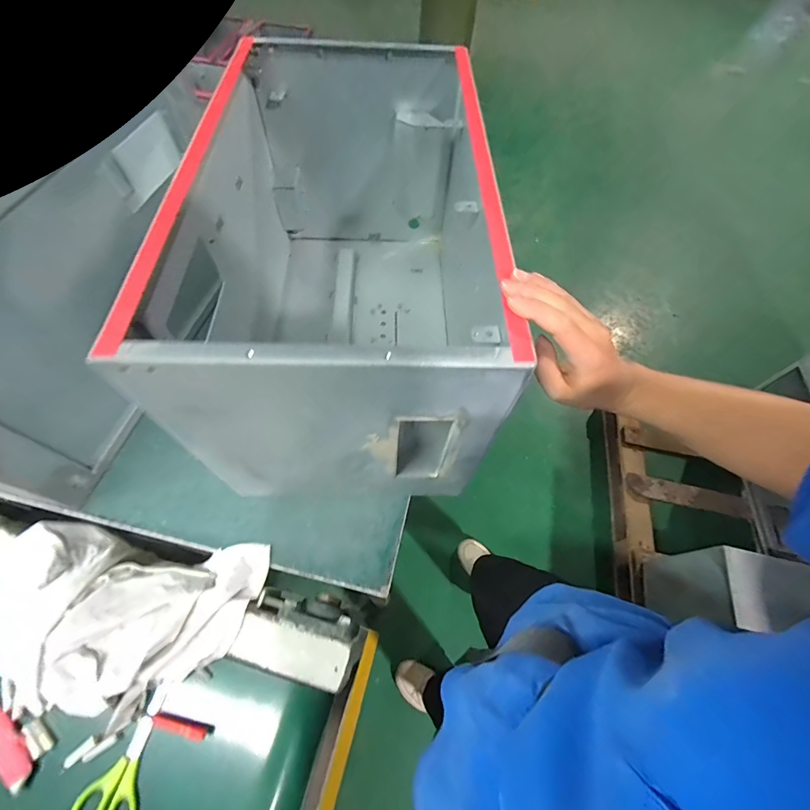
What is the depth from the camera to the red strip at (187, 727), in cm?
39.6
